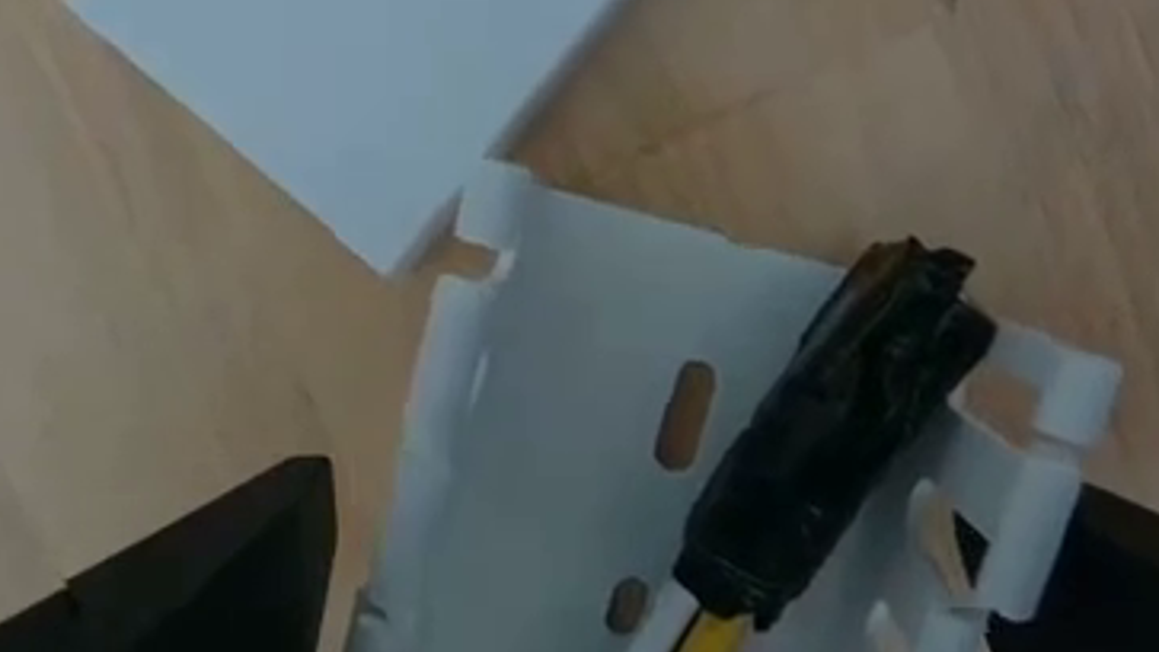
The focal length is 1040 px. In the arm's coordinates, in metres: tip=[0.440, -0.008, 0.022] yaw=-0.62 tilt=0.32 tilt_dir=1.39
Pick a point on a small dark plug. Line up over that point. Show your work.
Small dark plug: pixel (834, 429)
Spot straight below the gripper: (648, 483)
Offset right in the picture ≈ 0.019 m
Offset up in the picture ≈ 0.009 m
Picture right, in the arm's axes = (cos(yaw), sin(yaw)) = (cos(-0.62), sin(-0.62)) = (0.814, -0.581)
Picture up, in the arm's axes = (-sin(yaw), cos(yaw)) = (0.581, 0.814)
Move = offset right * picture right + offset up * picture up = 0.019 * (0.814, -0.581) + 0.009 * (0.581, 0.814) = (0.021, -0.004) m
New position = tip + move = (0.440, -0.008) + (0.021, -0.004) = (0.461, -0.012) m
Length of the move = sqrt(0.021^2 + (-0.004)^2) = 0.021 m
Lined up already (within 0.02 m)? 0.021 >= 0.02, so no
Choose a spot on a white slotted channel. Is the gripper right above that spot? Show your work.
White slotted channel: pixel (541, 378)
Spot straight below the gripper: (648, 483)
Offset right in the picture ≈ -0.012 m
Offset up in the picture ≈ 0.013 m
Picture right, in the arm's axes = (cos(yaw), sin(yaw)) = (cos(-0.62), sin(-0.62)) = (0.814, -0.581)
Picture up, in the arm's axes = (-sin(yaw), cos(yaw)) = (0.581, 0.814)
Move = offset right * picture right + offset up * picture up = -0.012 * (0.814, -0.581) + 0.013 * (0.581, 0.814) = (-0.002, 0.018) m
New position = tip + move = (0.440, -0.008) + (-0.002, 0.018) = (0.438, 0.010) m
Length of the move = sqrt((-0.002)^2 + 0.018^2) = 0.018 m
Lined up (within 0.02 m)? 0.018 < 0.02, so yes
